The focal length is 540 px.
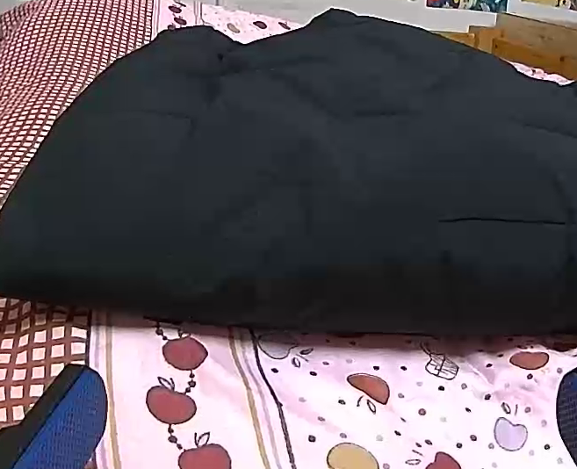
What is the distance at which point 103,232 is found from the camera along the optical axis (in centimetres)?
21.7

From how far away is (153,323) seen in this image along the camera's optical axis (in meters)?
0.229

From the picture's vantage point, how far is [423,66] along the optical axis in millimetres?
306

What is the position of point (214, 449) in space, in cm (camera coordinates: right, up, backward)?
(-2.8, -8.0, -19.0)

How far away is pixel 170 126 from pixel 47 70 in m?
0.373

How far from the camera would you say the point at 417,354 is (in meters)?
0.253

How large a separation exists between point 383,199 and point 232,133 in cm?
7.5

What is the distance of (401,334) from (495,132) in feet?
0.358

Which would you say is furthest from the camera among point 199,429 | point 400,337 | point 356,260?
point 400,337

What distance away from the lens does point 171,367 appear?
0.707ft

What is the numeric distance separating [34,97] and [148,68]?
23.5 centimetres

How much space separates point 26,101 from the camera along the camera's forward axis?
47.4 cm

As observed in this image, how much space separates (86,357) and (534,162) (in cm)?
22.1

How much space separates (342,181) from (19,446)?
17.4cm

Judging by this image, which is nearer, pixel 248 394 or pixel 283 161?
pixel 248 394

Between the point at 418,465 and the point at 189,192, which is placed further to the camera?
the point at 189,192

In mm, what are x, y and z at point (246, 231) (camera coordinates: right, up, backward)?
(-17, 1, -218)

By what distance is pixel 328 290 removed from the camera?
222mm

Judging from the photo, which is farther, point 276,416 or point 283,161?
point 283,161

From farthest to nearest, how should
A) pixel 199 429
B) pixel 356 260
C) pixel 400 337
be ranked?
pixel 400 337 > pixel 356 260 > pixel 199 429

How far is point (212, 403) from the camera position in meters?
0.205

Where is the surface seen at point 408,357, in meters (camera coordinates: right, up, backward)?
(0.057, -0.059, -0.251)

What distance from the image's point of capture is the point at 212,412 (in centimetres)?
20.3
